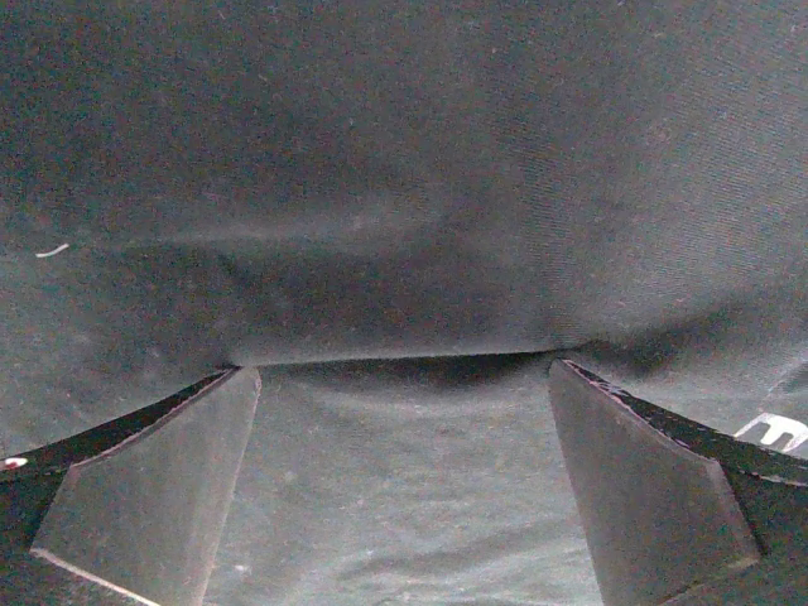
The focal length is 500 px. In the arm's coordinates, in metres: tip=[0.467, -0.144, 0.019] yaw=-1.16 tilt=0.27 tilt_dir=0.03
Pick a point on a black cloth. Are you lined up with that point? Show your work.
Black cloth: pixel (629, 192)
Going straight down, the gripper lands at: (401, 367)
Gap right in the image ≈ 0.052 m
Gap up in the image ≈ 0.057 m
Image right, in the arm's axes = (cos(yaw), sin(yaw)) = (cos(-1.16), sin(-1.16)) = (0.399, -0.917)
Image up, in the arm's axes = (-sin(yaw), cos(yaw)) = (0.917, 0.399)
Move = gap right × image right + gap up × image up = 0.052 × (0.399, -0.917) + 0.057 × (0.917, 0.399) = (0.073, -0.025) m
Goal = tip + move = (0.467, -0.144) + (0.073, -0.025) = (0.540, -0.169) m
Length of the move = √(0.073² + (-0.025)²) = 0.077 m
Lined up (within 0.02 m)? 0.077 ≥ 0.02, so no
